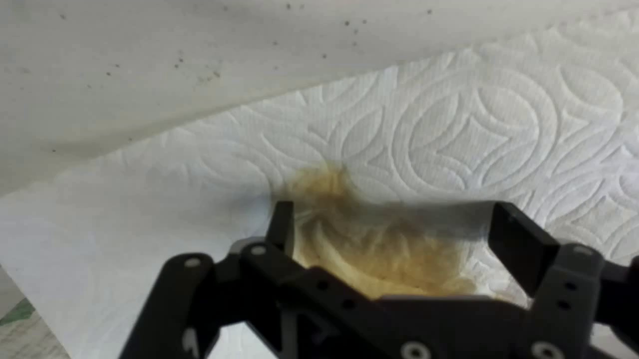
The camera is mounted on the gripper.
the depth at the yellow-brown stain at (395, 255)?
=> 174 mm
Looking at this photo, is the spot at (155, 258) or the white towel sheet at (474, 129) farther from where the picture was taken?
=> The spot at (155, 258)
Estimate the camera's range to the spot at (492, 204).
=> 157 mm
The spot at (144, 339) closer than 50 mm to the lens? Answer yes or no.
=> No
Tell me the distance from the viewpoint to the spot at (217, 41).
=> 127 mm
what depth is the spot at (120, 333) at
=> 174 mm
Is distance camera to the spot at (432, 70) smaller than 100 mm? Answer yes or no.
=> No
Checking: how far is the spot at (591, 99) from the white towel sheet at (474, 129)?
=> 40 mm
